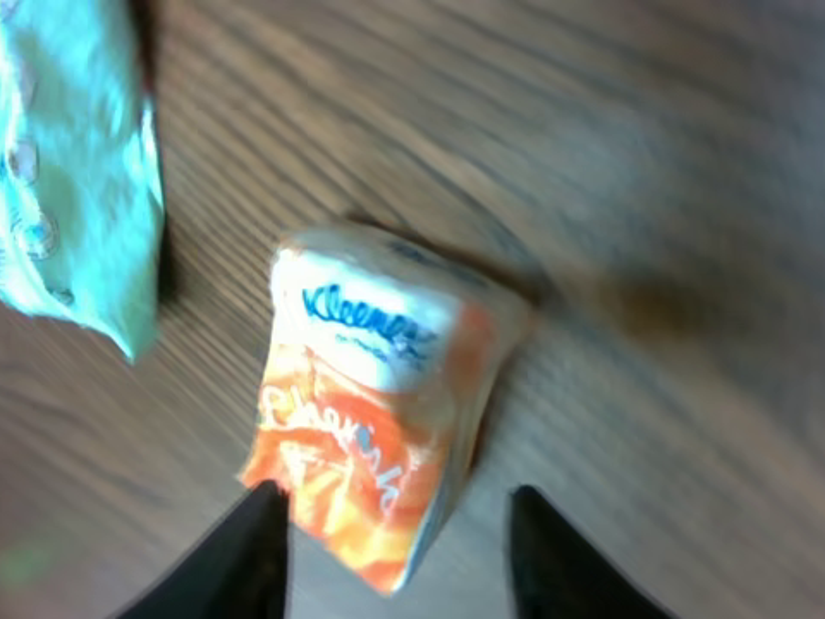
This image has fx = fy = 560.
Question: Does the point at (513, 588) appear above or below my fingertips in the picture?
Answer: below

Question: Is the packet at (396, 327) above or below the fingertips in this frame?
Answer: above

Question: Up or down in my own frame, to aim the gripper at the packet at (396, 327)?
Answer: up

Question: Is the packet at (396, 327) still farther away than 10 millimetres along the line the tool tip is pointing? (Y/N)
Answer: Y

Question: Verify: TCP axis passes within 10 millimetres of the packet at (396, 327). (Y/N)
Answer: N

